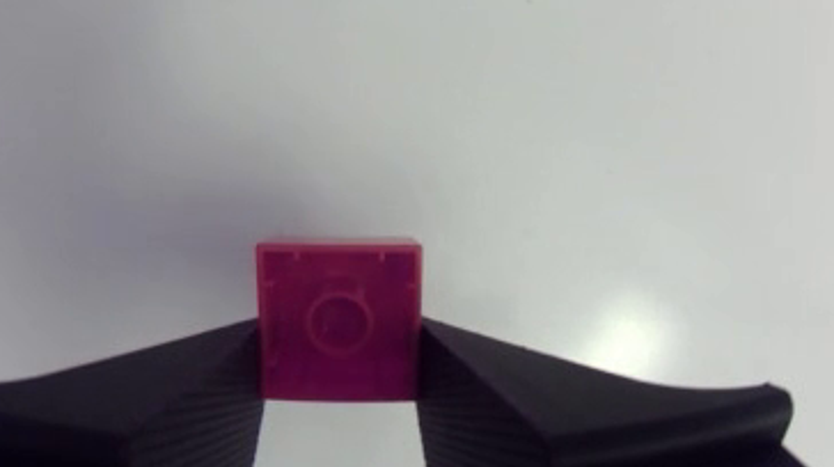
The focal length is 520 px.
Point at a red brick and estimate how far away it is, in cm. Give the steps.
Position in the image: (342, 317)
Endpoints: (257, 321), (420, 321)
Span in the image = 420 − 257 = 163 px
Physical span ≈ 3.1 cm
Depth = focal length × physical span ÷ span in the image = 520 × 3.1 ÷ 163 = 9.9 cm
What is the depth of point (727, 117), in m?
0.157
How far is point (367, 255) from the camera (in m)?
0.095
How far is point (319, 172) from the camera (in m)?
0.162
